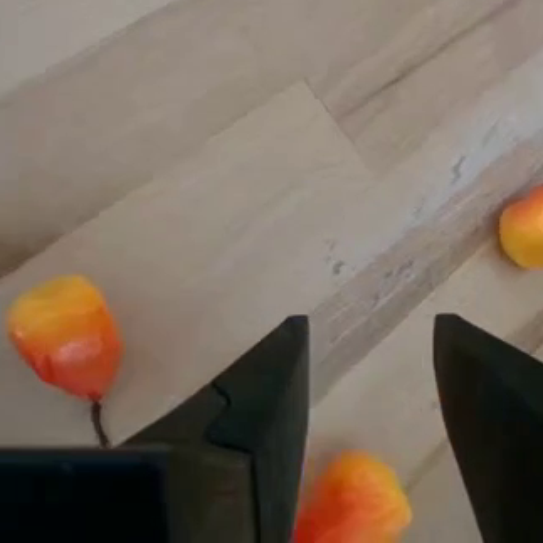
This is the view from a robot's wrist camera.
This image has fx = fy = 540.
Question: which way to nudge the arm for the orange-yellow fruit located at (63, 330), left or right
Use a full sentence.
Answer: Relative to the end effector, the orange-yellow fruit located at (63, 330) falls on the left.

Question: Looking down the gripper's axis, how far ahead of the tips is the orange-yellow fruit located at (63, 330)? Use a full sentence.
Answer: In the gripper's forward direction, the gap from the tips to the orange-yellow fruit located at (63, 330) measures 27 mm.

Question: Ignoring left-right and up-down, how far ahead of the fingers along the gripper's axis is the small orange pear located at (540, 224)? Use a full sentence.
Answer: The remaining forward travel before the fingers are even with the small orange pear located at (540, 224) is 90 mm.

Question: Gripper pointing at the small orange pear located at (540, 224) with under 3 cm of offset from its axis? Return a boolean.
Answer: false

